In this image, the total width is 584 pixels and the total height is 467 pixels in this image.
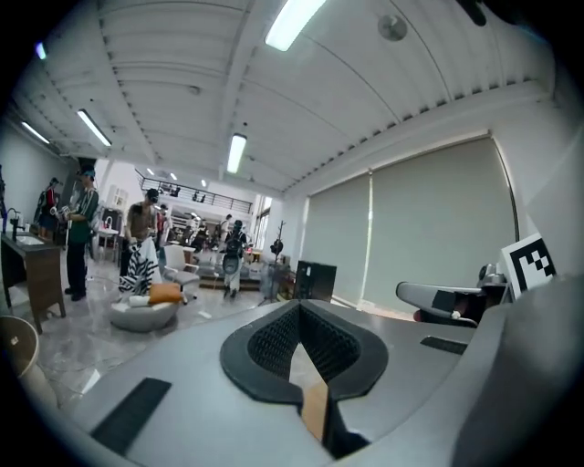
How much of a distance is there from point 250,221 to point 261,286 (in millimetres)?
2708

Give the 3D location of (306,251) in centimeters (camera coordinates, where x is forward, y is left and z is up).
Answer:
(310.7, -23.5, -42.5)

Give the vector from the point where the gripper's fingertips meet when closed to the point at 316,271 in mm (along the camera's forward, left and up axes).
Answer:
(1497, -235, -411)

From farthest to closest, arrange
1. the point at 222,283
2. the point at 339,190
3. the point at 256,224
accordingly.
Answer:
the point at 256,224 > the point at 222,283 > the point at 339,190

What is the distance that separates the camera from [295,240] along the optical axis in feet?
10.588

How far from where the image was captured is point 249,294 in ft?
9.510

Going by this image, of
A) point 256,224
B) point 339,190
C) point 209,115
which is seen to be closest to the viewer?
point 209,115

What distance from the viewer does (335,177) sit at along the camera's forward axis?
7.931 ft

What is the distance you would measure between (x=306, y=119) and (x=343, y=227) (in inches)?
68.10

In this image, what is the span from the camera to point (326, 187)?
2758mm

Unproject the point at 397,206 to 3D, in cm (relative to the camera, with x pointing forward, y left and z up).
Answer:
(150.4, -128.0, 32.9)

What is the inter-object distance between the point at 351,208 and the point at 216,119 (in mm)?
2518

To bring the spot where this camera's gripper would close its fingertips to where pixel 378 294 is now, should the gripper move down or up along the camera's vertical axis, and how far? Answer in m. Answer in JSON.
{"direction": "down", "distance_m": 0.729}

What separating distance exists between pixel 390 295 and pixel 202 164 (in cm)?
441.0

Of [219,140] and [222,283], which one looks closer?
[219,140]

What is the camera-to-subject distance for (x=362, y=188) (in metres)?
2.023

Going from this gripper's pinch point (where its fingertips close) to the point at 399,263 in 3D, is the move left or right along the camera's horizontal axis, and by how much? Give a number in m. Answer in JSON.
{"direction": "right", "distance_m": 1.201}

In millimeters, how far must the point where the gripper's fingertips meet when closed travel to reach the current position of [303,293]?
1705

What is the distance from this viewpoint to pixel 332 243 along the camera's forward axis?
7.981ft

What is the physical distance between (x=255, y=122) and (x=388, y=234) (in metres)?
2.355

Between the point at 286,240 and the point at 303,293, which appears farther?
the point at 286,240

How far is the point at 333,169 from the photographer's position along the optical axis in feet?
7.536

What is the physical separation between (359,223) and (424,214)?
927 millimetres

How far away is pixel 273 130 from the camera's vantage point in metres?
1.774

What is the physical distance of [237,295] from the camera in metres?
2.643

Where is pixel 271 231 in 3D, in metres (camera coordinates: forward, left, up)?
(4.516, 0.802, 0.045)

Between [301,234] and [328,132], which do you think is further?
[301,234]
